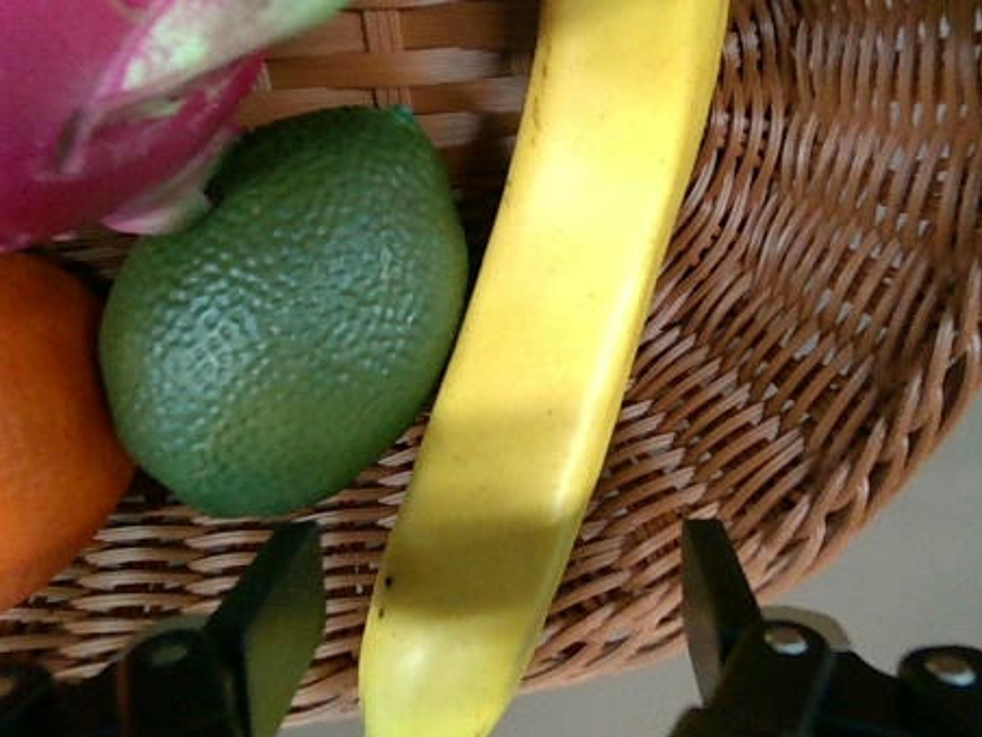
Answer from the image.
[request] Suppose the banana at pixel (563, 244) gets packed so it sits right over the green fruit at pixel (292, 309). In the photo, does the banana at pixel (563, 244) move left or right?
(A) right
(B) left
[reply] B
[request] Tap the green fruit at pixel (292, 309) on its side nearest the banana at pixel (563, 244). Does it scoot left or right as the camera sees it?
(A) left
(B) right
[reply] A
